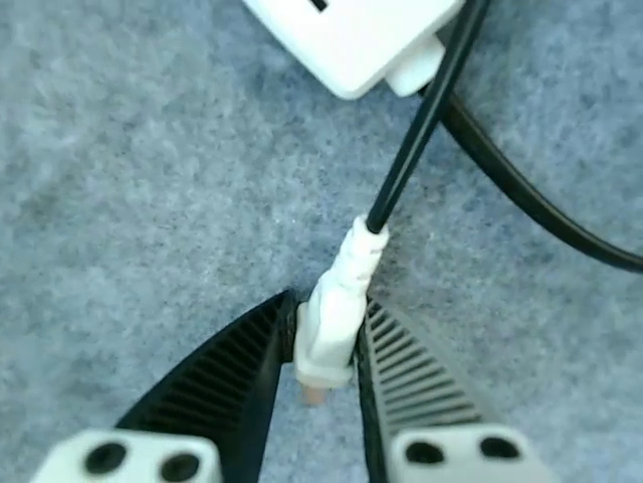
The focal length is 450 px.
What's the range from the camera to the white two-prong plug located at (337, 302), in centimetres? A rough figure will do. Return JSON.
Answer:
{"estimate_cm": 10}
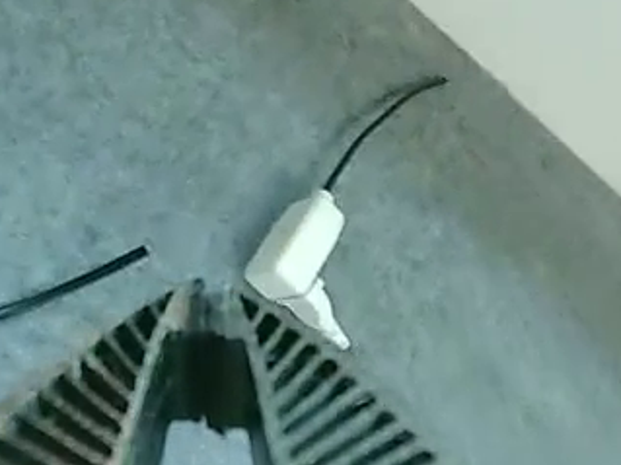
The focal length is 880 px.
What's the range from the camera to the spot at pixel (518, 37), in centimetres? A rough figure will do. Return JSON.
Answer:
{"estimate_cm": 51}
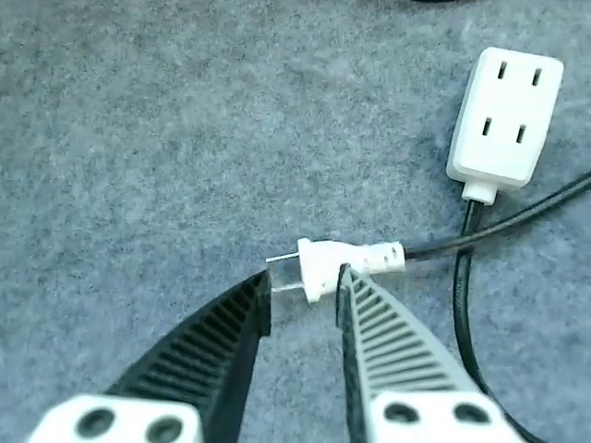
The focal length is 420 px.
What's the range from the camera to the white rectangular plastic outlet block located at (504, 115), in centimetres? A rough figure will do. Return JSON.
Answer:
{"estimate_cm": 15}
